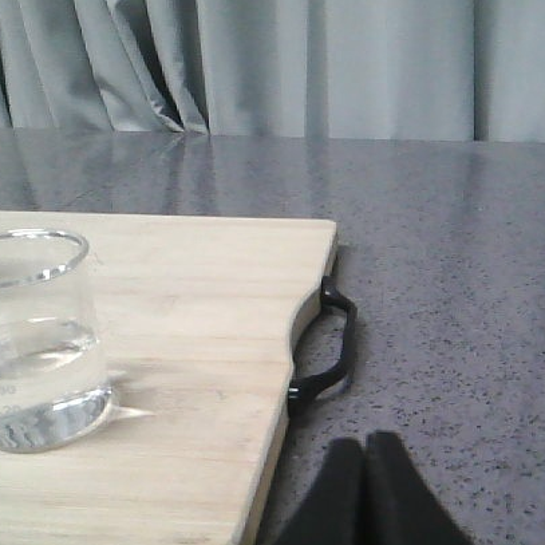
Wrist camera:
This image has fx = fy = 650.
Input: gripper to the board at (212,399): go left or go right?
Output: left
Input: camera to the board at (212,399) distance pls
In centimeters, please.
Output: about 24.2cm
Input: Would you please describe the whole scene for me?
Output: A pale wooden board with a black handle on its side lies on a dark, speckled surface, and a clear container with some clear liquid stands on it at the left. Light grey curtains hang in the background. A dark, blurry shape, probably part of the gripper, pokes in at the bottom edge.
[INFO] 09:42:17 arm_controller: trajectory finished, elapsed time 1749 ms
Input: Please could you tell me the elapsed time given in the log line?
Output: The elapsed time in the log line is 1749 ms.
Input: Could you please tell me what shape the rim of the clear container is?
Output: Round, like a circle
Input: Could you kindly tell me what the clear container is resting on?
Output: The clear container is resting on the pale wooden board.
